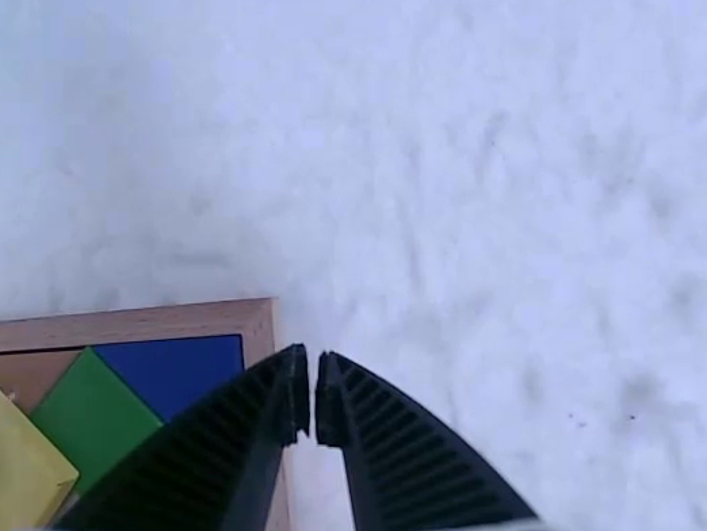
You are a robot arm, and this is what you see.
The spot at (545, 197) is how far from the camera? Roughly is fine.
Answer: 173mm
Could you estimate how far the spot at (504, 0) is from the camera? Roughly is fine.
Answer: 176mm
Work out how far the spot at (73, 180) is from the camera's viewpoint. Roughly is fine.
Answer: 202mm
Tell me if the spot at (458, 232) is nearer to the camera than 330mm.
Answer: Yes
